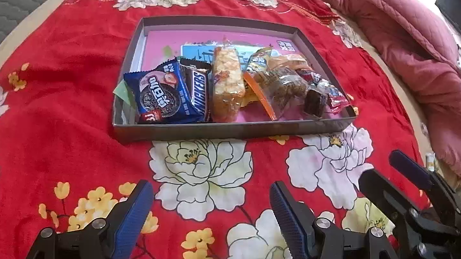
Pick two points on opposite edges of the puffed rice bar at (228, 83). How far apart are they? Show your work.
Real span ≈ 3.2 cm
Edge pixels: (213, 83), (244, 83)
Span in the image = 244 - 213 = 31 px
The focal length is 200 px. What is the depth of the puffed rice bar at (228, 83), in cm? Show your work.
Distance from the camera = focal length × real span / span in the image = 200 × 3.2 / 31 = 20.6 cm
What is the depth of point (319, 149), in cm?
22.6
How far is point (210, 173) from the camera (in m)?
0.193
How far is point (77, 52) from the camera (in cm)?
23.5
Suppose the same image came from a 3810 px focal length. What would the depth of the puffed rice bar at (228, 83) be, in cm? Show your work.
Distance from the camera = focal length × real span / span in the image = 3810 × 3.2 / 31 = 393.3 cm
